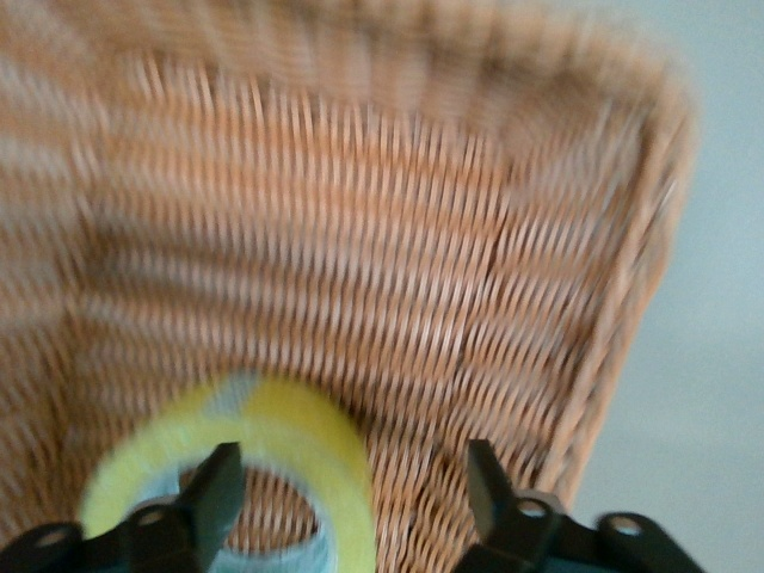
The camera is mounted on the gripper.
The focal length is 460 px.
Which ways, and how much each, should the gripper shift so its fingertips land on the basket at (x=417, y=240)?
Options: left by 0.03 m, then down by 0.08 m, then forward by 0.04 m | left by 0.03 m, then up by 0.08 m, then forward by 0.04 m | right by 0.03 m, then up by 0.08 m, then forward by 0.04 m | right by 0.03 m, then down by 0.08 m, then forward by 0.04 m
right by 0.03 m, then up by 0.08 m, then forward by 0.04 m
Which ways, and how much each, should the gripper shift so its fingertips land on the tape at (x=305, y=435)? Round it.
Left by 0.02 m, then up by 0.01 m, then forward by 0.00 m
